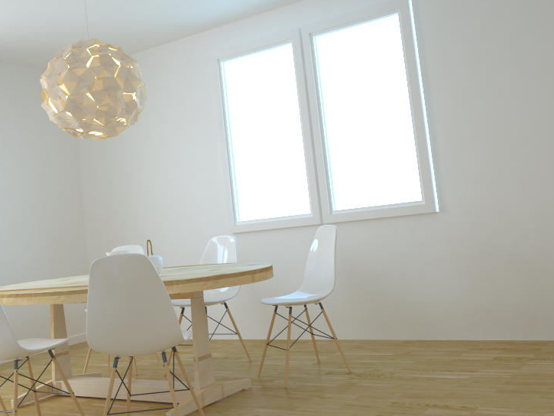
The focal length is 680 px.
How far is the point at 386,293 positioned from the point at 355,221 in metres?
0.58

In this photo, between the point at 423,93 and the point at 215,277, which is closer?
the point at 215,277

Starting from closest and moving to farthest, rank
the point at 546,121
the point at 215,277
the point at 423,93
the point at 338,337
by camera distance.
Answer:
the point at 215,277 < the point at 546,121 < the point at 423,93 < the point at 338,337

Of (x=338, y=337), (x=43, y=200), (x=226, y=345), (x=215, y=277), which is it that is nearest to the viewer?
(x=215, y=277)

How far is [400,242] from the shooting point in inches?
196

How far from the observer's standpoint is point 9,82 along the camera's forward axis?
20.9 feet

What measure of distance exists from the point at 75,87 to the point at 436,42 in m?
2.50

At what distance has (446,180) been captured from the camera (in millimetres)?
4753

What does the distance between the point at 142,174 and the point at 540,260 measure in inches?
146

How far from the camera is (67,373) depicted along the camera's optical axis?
15.2 ft

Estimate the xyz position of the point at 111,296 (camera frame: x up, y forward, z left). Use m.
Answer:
(-0.38, 3.04, 0.72)

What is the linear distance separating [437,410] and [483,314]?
61.4 inches

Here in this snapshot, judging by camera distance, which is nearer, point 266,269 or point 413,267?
point 266,269

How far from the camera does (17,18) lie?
512 cm

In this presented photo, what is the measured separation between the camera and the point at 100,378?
4.46 meters

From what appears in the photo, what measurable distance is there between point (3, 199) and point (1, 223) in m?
0.22

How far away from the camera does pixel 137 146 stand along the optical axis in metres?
6.50

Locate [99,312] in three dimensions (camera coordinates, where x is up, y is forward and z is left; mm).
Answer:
(-456, 3073, 781)

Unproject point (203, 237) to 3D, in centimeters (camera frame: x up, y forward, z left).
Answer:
(-26, 607, 65)

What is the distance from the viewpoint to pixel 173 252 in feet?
20.6

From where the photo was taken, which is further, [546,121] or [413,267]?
[413,267]

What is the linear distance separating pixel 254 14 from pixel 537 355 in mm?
3422

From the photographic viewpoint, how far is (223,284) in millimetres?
3514
